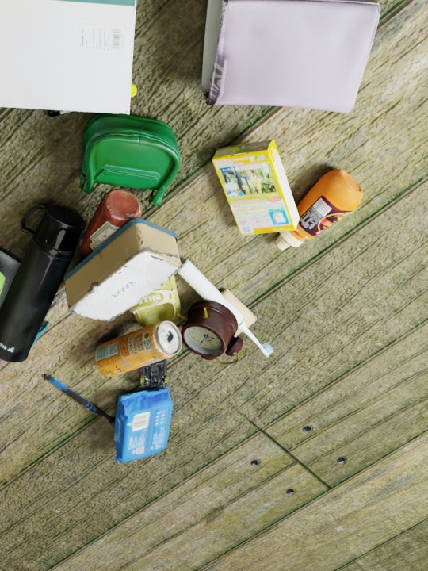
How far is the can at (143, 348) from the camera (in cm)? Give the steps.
Edges: (95, 363), (180, 334)
Physical span across the line of sight: about 14.3 cm
Apparent span = sqrt((180 - 95)^2 + (363 - 334)^2) = 90 px
Focal length: about 730 px
Depth = focal length * physical span / apparent span = 730 * 14.3 / 90 = 116.0 cm
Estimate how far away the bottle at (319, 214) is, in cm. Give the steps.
Edges: (275, 243), (358, 183)
Physical span across the line of sight: about 15.2 cm
Apparent span = sqrt((358 - 275)^2 + (243 - 183)^2) = 102 px
Depth = focal length * physical span / apparent span = 730 * 15.2 / 102 = 108.8 cm
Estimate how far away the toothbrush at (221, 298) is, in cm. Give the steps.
Edges: (183, 262), (273, 350)
Physical span across the line of sight: about 20.0 cm
Apparent span = sqrt((273 - 183)^2 + (350 - 262)^2) = 126 px
Depth = focal length * physical span / apparent span = 730 * 20.0 / 126 = 115.9 cm
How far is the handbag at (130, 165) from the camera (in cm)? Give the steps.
Edges: (81, 159), (181, 159)
Physical span across the line of sight: about 13.6 cm
Apparent span = 181 - 81 = 100 px
Depth = focal length * physical span / apparent span = 730 * 13.6 / 100 = 99.3 cm
